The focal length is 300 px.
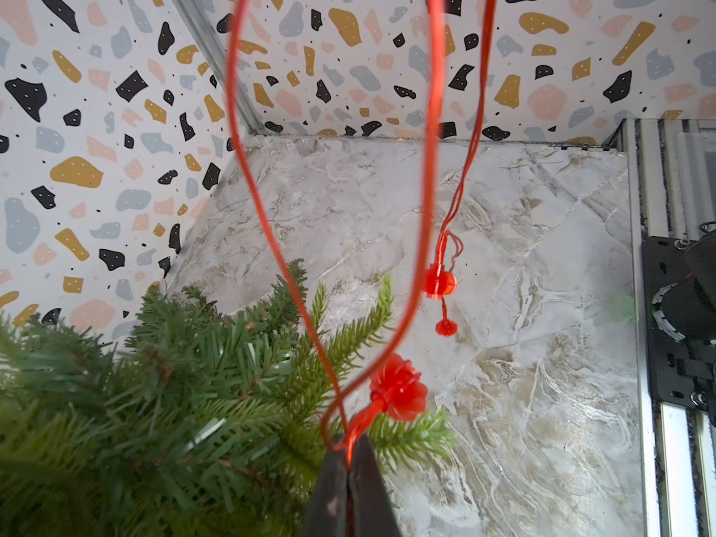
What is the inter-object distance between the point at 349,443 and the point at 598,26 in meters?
0.585

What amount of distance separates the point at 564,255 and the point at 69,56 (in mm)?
725

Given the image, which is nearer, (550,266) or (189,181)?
(550,266)

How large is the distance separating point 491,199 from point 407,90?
251 millimetres

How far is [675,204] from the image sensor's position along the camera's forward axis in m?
0.427

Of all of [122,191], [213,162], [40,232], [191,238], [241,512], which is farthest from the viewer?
[213,162]

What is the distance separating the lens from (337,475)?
7.4cm

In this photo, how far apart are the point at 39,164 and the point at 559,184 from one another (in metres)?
0.741

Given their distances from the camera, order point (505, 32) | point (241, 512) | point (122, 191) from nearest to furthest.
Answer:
point (241, 512) → point (505, 32) → point (122, 191)

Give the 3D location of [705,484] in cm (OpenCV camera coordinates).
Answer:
(34.5, 20.0, 29.7)

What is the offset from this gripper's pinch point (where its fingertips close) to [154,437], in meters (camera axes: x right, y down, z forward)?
(-0.076, 0.006, 0.018)

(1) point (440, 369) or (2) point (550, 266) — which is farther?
(2) point (550, 266)

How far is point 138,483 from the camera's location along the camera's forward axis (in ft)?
0.346

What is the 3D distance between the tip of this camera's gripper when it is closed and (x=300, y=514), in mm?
46

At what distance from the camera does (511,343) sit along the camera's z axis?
38.9cm

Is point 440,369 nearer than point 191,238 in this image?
Yes

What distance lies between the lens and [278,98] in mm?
660

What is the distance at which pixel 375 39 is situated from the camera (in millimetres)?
518

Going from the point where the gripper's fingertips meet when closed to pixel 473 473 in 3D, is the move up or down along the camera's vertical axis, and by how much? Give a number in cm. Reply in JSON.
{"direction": "down", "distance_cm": 16.2}

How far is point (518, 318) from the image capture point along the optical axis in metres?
0.402

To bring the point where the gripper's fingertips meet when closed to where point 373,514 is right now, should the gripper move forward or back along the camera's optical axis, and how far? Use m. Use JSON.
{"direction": "back", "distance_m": 0.031}

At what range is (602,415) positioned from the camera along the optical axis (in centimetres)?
33.8

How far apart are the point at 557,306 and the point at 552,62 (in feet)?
1.131

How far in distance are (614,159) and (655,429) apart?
0.368 metres

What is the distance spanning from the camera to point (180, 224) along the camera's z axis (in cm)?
60.3

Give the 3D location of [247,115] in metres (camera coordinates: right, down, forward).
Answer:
(-0.254, -0.328, 0.702)

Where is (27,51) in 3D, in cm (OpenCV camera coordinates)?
(-40.7, -25.1, 37.6)
